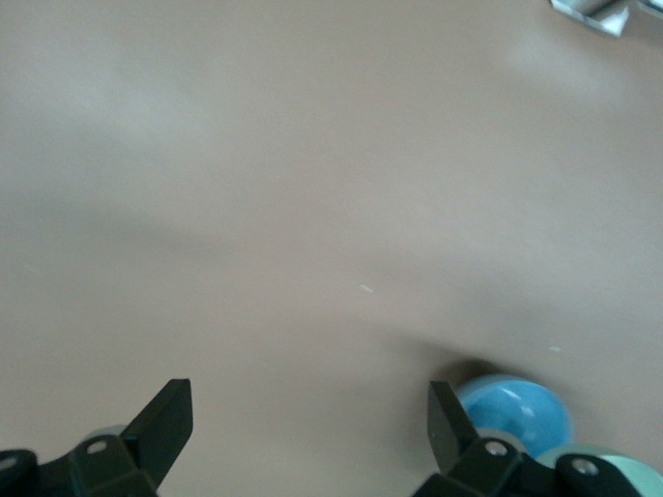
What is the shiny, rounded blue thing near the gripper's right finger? It looks like a smooth blue bowl or cup, partly hidden by the gripper.
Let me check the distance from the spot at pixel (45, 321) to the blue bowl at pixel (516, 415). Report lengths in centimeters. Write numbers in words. fifty-two centimetres
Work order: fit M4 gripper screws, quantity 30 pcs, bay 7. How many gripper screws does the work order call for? 30 pcs
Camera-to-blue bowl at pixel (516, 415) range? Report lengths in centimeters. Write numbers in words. forty-five centimetres
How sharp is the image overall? The image is rather soft and slightly blurry, with little fine detail on the surface.
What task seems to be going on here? The task isn't clear, but the open gripper is above a mostly bare surface with a few items at the edges, so it may be about to pick something up.
